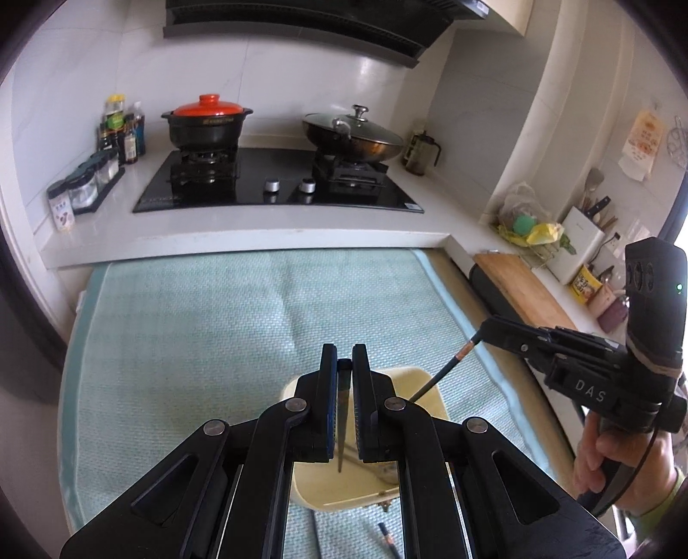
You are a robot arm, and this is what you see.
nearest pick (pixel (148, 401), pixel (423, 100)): Pixel (148, 401)
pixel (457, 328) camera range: 51.2 cm
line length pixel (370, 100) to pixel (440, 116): 30.3 cm
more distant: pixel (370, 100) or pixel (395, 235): Pixel (370, 100)
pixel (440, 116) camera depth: 89.1 cm
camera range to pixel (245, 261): 48.8 cm
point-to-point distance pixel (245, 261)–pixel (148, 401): 31.1 cm
